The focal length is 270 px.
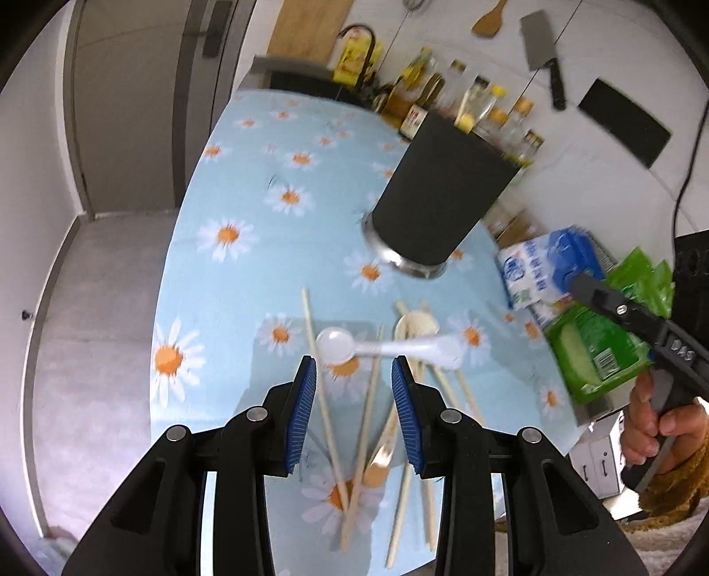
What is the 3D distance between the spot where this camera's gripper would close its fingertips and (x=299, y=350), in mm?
87

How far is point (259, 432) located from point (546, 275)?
421mm

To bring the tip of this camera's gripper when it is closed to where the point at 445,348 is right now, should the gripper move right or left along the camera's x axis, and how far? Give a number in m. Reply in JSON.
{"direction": "right", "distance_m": 0.076}

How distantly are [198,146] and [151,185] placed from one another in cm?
36.5

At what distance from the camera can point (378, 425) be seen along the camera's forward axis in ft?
0.63

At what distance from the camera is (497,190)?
0.22 meters

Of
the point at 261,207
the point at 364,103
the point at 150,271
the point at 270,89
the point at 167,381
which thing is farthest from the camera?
the point at 150,271

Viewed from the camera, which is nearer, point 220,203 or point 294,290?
point 294,290

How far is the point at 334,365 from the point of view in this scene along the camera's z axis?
0.686 ft

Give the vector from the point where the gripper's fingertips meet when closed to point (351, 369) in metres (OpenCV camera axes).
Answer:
(-0.003, 0.023, 0.082)

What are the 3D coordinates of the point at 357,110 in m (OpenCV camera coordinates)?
(0.004, -0.521, 0.640)

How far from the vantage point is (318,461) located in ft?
0.53

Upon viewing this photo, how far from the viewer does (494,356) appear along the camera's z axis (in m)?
0.28

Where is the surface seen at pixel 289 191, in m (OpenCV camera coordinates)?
(-0.082, -0.130, 0.314)

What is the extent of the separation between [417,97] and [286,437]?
0.75 m

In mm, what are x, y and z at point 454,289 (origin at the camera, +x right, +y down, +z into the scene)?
(120, -8, 318)

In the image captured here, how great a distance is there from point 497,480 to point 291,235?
32.2cm

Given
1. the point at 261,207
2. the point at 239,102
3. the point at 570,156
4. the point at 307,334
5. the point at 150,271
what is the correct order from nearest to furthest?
1. the point at 307,334
2. the point at 261,207
3. the point at 570,156
4. the point at 239,102
5. the point at 150,271

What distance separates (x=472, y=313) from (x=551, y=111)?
435mm

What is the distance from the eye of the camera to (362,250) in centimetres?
29.6

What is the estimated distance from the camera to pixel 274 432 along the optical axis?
0.241ft

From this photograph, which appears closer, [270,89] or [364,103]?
[270,89]

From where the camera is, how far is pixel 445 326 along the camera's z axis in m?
0.28

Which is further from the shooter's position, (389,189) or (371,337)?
(389,189)

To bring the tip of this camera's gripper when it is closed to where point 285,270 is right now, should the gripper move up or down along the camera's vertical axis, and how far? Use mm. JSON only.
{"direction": "up", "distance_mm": 58}

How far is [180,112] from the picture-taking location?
82.7 centimetres

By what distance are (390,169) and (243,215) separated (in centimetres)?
29.5
